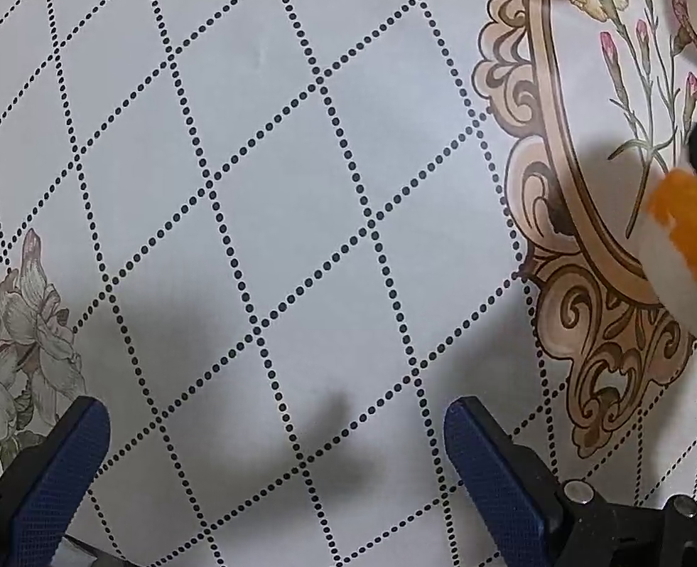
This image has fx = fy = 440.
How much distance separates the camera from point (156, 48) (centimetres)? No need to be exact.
16 cm
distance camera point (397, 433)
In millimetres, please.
181 mm
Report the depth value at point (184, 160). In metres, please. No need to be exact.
0.17 m
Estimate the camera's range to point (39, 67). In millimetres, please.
160 mm
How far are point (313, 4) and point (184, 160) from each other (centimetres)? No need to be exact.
9 cm
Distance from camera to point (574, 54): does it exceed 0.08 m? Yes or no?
Yes
